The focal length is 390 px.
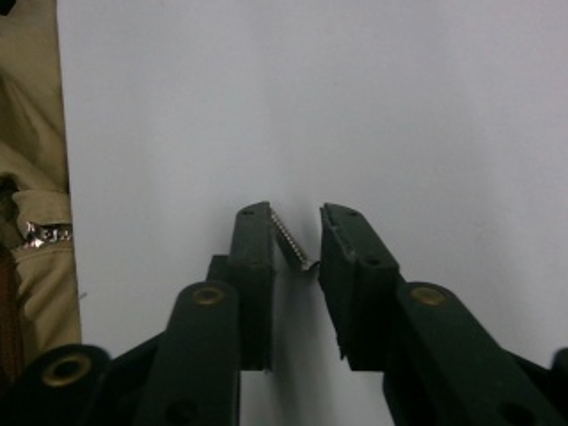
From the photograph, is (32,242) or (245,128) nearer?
(245,128)

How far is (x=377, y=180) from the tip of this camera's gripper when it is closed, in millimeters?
31

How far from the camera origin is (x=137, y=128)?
0.395ft

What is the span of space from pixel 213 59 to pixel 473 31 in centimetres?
8.7

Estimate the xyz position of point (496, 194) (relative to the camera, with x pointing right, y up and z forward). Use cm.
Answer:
(6.4, 0.6, 11.9)

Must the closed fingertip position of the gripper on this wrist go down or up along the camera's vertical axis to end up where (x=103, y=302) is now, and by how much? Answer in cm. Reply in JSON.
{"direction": "down", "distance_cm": 2.0}

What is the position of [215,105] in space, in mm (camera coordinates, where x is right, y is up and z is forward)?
(-22, 34, 123)

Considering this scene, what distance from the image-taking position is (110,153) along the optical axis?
0.118m

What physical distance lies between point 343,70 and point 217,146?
0.048m

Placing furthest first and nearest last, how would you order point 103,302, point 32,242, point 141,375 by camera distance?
point 32,242, point 103,302, point 141,375

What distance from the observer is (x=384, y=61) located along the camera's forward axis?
128 mm

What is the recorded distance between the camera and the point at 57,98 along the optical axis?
0.188 metres

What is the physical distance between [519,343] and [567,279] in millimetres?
24

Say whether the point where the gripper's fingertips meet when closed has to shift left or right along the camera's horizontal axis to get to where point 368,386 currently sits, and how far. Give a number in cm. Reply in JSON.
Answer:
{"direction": "right", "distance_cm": 2.0}

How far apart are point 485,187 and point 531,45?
5.3 cm

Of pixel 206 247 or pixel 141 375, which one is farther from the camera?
pixel 206 247

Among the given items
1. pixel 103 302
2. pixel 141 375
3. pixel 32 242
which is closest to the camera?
pixel 141 375

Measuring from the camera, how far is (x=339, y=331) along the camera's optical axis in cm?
7.9

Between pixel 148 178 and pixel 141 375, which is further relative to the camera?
pixel 148 178

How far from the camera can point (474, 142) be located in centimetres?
12.3

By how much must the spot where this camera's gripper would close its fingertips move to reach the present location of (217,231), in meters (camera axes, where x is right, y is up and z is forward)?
(-0.023, 0.001, 0.002)

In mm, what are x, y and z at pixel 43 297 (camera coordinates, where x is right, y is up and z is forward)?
(-110, -39, 170)

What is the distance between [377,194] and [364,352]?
55 mm

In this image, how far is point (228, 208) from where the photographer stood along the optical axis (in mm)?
116

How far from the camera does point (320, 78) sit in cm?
12.6

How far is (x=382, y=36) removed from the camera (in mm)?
130
